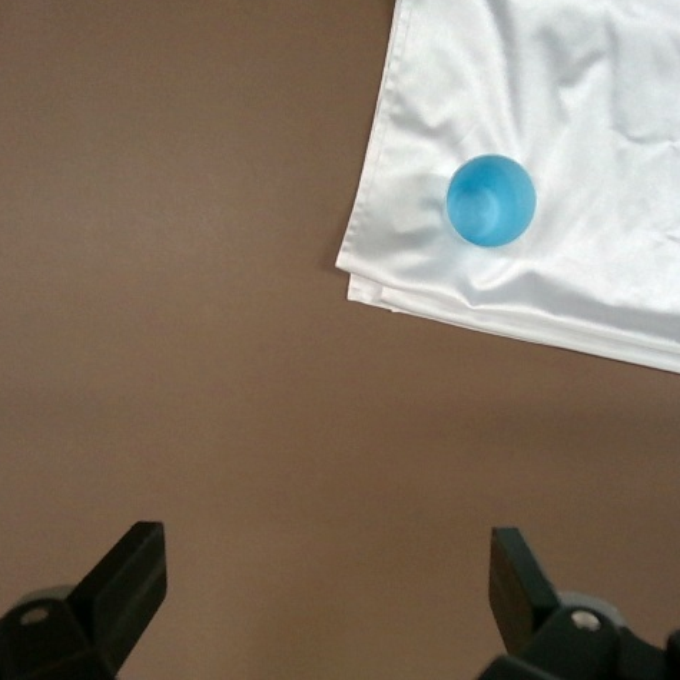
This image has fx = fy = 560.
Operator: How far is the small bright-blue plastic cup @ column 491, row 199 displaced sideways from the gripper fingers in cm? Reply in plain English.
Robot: Roughly 11.4 centimeters to the right.
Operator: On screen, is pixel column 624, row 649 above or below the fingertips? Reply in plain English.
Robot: In the photo, pixel column 624, row 649 is below the fingertips.
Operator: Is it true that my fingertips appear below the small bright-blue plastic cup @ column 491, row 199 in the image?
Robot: Yes.
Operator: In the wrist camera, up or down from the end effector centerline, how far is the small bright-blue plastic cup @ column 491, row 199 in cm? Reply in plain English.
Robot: I'd say 15.3 centimeters up.
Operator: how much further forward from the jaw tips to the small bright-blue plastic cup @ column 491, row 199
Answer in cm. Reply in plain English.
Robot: About 30.3 centimeters.
